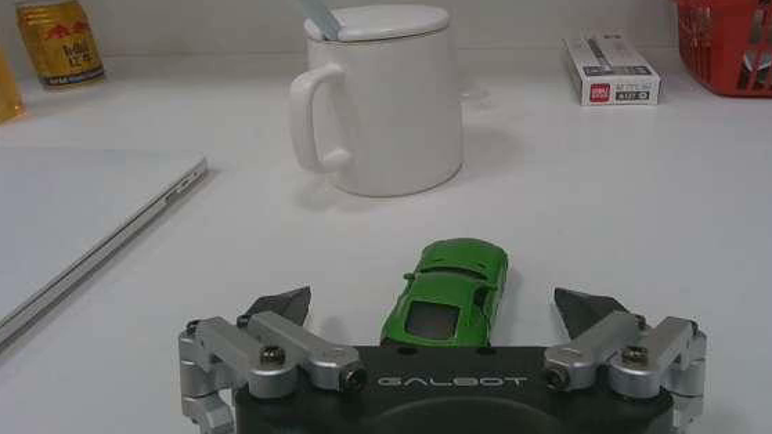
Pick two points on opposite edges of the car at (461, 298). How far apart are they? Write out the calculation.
True span ~ 3.6 cm
Opposite edges: (406, 285), (497, 307)
Span in the image = sqrt((497 - 406)**2 + (307 - 285)**2) = 94 px
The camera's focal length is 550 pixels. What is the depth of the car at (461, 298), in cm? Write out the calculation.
Distance from the camera = focal length * true span / span in the image = 550 * 3.6 / 94 = 21.1 cm
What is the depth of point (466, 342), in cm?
18.3
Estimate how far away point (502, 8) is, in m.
0.583
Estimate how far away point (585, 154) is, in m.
0.350
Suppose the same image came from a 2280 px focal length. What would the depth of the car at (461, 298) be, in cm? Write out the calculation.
Distance from the camera = focal length * true span / span in the image = 2280 * 3.6 / 94 = 87.3 cm
